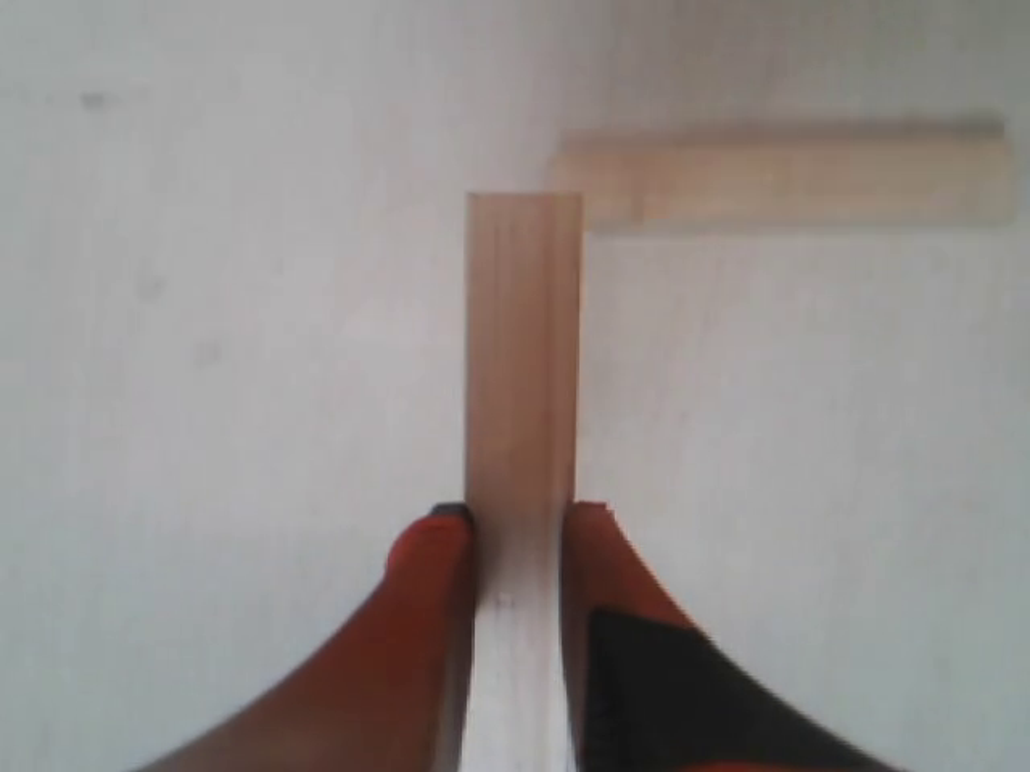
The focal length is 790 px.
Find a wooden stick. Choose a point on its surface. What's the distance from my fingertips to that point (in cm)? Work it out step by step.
Where the fingertips would meet: at (523, 561), depth ≈ 12.0 cm
Wooden stick: at (921, 176), depth ≈ 19.2 cm
Forward = object depth - fingertip depth = 19.2 - 12.0 = 7.2 cm
Right of the fingertips ≈ 9.7 cm
Down from the fingertips ≈ -7.4 cm
Total distance = √(forward² + right² + down²) = √(7.2² + 9.7² + (-7.4)²) = 14.2 cm
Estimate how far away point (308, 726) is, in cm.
6.4
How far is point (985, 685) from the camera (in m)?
0.18
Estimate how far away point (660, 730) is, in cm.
6.4
